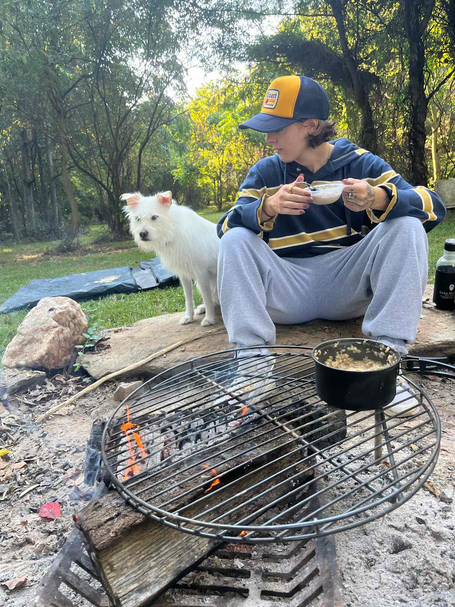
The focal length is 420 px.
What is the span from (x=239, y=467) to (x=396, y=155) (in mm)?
8473

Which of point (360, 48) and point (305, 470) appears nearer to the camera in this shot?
point (305, 470)

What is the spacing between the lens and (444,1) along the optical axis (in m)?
7.04

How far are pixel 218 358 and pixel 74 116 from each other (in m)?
9.64

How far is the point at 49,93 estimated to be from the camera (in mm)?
9078

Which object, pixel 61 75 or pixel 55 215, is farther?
pixel 55 215

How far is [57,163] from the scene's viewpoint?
13.7 meters

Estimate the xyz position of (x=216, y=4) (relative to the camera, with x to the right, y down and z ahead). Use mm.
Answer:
(-207, -5536, 7719)

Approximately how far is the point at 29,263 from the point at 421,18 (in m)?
8.64

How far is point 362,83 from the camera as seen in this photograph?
7.62 m

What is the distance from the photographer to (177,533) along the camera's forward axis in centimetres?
120

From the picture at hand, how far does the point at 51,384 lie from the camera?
2.67 metres

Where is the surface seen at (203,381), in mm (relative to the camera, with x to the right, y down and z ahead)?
(-132, 420, 2264)

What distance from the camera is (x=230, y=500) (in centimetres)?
103

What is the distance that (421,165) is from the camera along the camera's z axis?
26.6 ft

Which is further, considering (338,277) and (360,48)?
(360,48)

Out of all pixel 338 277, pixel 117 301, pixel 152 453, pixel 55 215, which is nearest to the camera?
pixel 152 453

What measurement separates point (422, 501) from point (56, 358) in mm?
2285

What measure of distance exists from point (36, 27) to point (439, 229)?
8.56 metres

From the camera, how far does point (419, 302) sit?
1957 millimetres

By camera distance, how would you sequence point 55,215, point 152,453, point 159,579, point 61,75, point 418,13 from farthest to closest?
point 55,215 > point 61,75 > point 418,13 > point 152,453 > point 159,579

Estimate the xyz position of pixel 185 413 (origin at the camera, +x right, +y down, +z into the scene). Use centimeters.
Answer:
(-18, 48, 183)

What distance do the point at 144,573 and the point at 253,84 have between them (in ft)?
31.2
